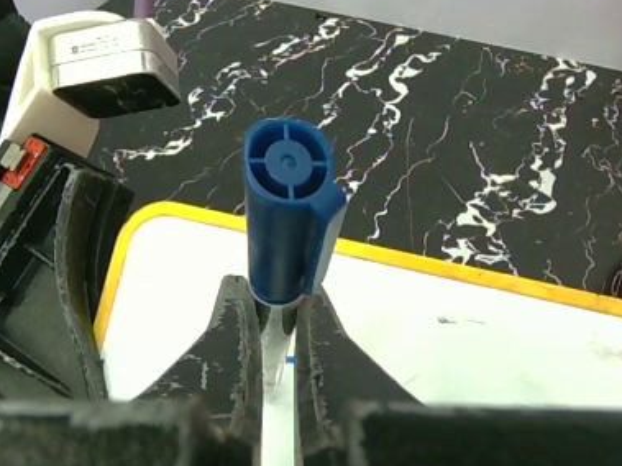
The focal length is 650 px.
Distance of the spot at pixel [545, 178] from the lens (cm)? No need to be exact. 48 cm or so.
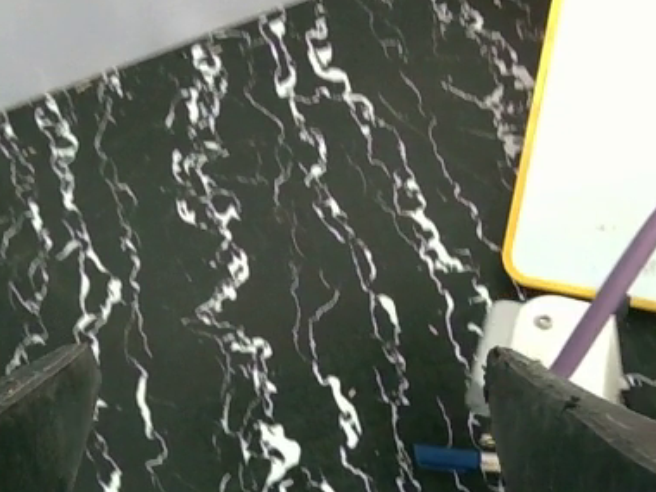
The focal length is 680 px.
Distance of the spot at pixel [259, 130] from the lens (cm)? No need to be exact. 61 cm or so.
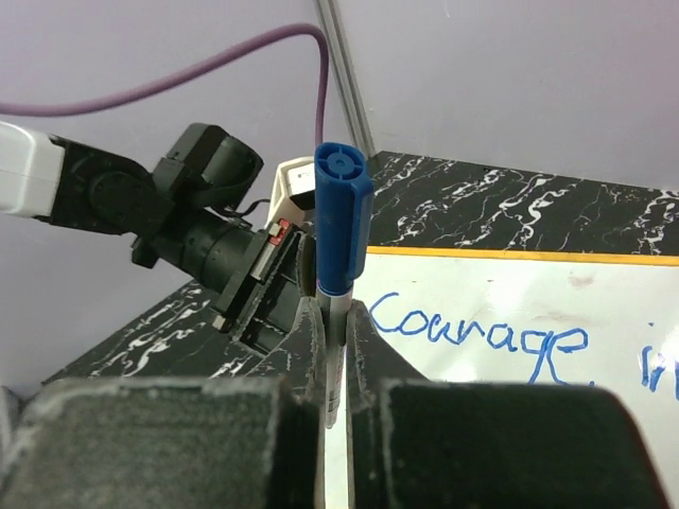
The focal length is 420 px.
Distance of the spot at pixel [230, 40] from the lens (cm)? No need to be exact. 64 cm or so.
